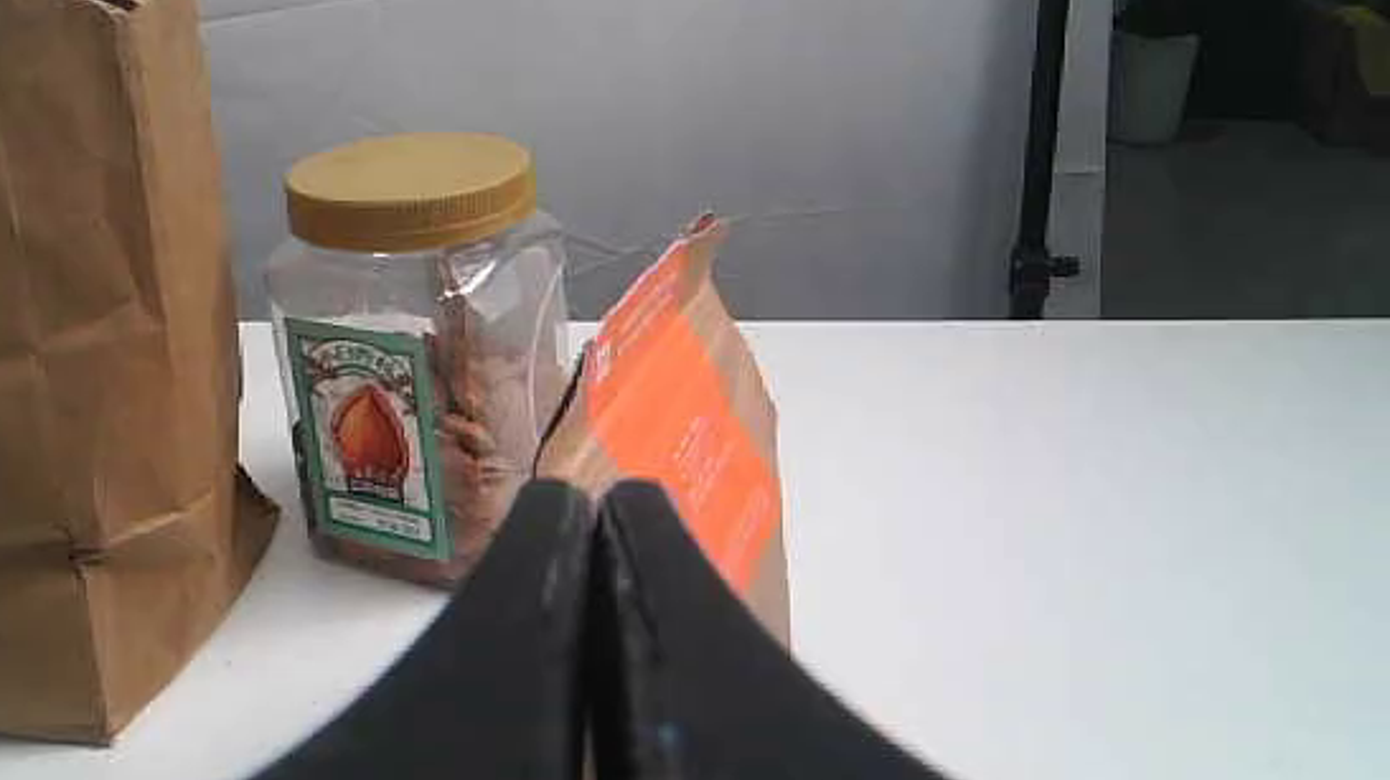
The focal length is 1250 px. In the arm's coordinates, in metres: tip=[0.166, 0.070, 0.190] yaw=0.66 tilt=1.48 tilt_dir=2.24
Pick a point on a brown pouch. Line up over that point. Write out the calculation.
Brown pouch: pixel (684, 423)
Where the gripper would land: below the picture
Gap right in the picture ≈ 0.023 m
Gap up in the picture ≈ 0.185 m
Picture right, in the arm's axes = (cos(yaw), sin(yaw)) = (cos(0.66), sin(0.66)) = (0.790, 0.613)
Picture up, in the arm's axes = (-sin(yaw), cos(yaw)) = (-0.613, 0.790)
Move = gap right × picture right + gap up × picture up = 0.023 × (0.790, 0.613) + 0.185 × (-0.613, 0.790) = (-0.095, 0.160) m
New position = tip + move = (0.166, 0.070) + (-0.095, 0.160) = (0.071, 0.230) m
Length of the move = √((-0.095)² + 0.160²) = 0.186 m
Lined up already (within 0.02 m)? 0.186 ≥ 0.02, so no
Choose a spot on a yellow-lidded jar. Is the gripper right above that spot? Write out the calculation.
Yellow-lidded jar: pixel (412, 359)
Where the gripper would land: below the picture
Gap right in the picture ≈ -0.067 m
Gap up in the picture ≈ 0.312 m
Picture right, in the arm's axes = (cos(yaw), sin(yaw)) = (cos(0.66), sin(0.66)) = (0.790, 0.613)
Picture up, in the arm's axes = (-sin(yaw), cos(yaw)) = (-0.613, 0.790)
Move = gap right × picture right + gap up × picture up = -0.067 × (0.790, 0.613) + 0.312 × (-0.613, 0.790) = (-0.244, 0.205) m
New position = tip + move = (0.166, 0.070) + (-0.244, 0.205) = (-0.078, 0.275) m
Length of the move = √((-0.244)² + 0.205²) = 0.319 m
Lined up (within 0.02 m)? 0.319 ≥ 0.02, so no
